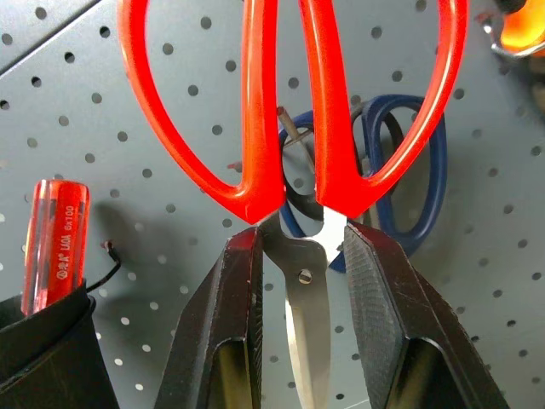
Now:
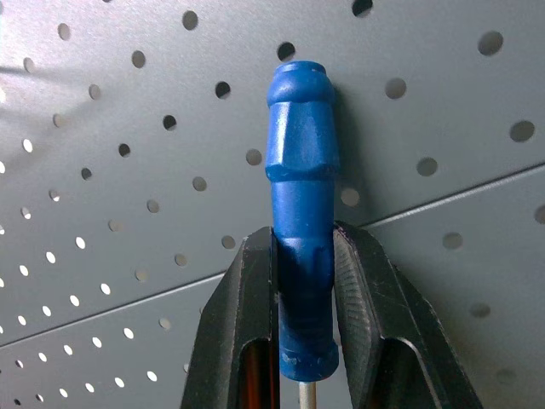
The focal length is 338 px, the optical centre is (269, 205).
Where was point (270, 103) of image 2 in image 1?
out of view
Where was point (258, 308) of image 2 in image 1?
on the gripper
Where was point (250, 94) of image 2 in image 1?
out of view
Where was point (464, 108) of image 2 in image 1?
out of view
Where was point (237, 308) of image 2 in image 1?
on the gripper
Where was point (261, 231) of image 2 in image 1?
on the gripper
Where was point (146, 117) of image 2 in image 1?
out of view
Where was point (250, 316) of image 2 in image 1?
on the gripper
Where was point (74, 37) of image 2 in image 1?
out of view
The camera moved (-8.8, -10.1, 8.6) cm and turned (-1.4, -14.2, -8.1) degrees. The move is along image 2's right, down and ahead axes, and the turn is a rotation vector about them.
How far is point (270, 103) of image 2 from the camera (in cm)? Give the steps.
Same point in image 1: out of view, so can't triangulate
Estimated depth ≈ 9.5 cm
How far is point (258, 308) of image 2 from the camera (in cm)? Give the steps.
Same point in image 1: it moves with the camera, so can't triangulate
Estimated depth ≈ 6.5 cm
